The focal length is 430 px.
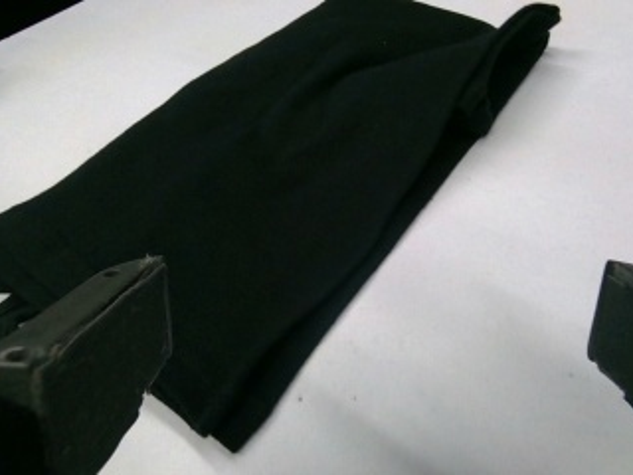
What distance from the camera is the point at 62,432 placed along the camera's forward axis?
0.057 meters

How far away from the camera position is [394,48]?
27.1cm

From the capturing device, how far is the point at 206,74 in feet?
0.960

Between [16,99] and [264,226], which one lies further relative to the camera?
[16,99]

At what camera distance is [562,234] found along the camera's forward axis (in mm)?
178

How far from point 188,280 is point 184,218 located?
4.0cm

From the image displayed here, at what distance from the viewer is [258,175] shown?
243 millimetres

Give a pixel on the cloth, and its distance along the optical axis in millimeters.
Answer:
[264, 196], 230 millimeters

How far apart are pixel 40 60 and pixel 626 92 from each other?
1.737 feet

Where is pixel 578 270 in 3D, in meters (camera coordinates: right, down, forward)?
(0.105, 0.013, 0.166)

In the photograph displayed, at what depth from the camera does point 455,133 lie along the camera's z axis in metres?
0.226

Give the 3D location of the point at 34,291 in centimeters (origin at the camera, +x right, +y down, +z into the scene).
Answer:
(-13.6, 2.6, 21.3)

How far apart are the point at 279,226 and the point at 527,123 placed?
14.7cm

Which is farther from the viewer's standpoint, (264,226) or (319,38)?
(319,38)

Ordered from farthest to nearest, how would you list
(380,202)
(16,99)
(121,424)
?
(16,99) → (380,202) → (121,424)

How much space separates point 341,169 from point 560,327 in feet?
0.425

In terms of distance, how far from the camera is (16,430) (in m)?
0.055

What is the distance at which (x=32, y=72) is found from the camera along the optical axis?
44.5 cm
